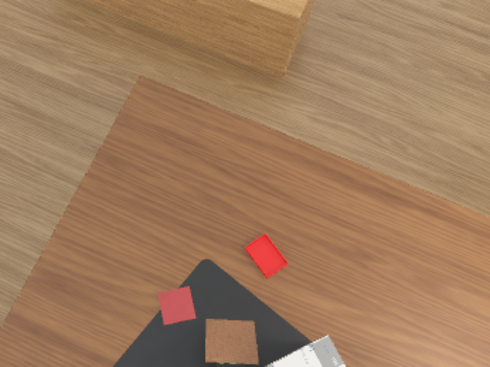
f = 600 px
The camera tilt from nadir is 21°.
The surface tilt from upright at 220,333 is 40°.
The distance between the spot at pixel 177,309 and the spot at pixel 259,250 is 18 centimetres.
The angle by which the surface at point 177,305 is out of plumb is 90°.
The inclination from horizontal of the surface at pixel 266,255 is 0°.
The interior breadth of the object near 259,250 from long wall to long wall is 4 centimetres.
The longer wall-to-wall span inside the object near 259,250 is 6 centimetres.
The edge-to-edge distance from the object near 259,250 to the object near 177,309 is 12 centimetres.
